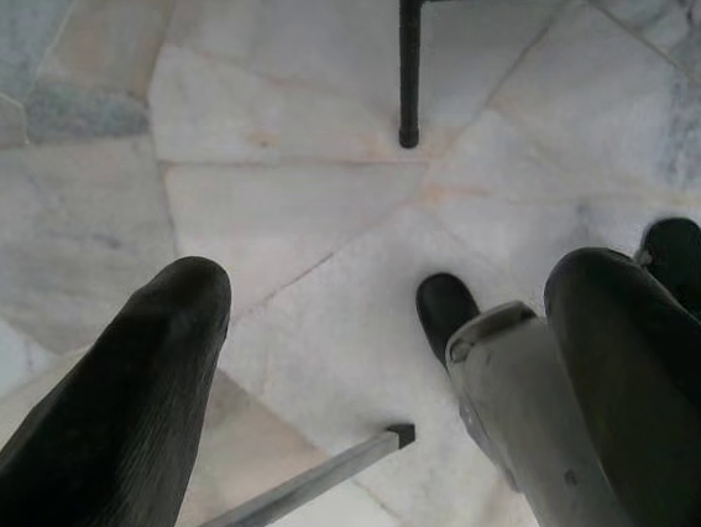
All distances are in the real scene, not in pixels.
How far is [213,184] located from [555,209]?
1.360 ft

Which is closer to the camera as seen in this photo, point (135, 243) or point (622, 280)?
point (622, 280)

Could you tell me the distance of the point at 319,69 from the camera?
59.9 cm

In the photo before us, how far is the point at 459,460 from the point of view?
0.59 m

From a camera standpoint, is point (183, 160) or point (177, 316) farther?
point (183, 160)

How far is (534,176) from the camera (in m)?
0.58

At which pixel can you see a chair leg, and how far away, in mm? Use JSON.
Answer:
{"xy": [408, 55], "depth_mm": 475}

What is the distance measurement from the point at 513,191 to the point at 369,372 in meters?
0.28

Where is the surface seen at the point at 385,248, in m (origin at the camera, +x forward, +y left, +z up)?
(0.598, -0.042, 0.018)

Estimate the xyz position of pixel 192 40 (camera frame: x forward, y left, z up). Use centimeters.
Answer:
(61.1, 19.7, 27.7)

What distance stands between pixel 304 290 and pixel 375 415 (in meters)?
0.17

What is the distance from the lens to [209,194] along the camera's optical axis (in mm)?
612

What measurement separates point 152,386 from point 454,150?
0.56 metres

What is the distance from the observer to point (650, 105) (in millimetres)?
571

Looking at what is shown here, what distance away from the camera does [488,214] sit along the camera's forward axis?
1.927 ft

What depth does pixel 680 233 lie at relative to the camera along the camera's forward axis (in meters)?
0.56

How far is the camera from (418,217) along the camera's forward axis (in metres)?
0.59
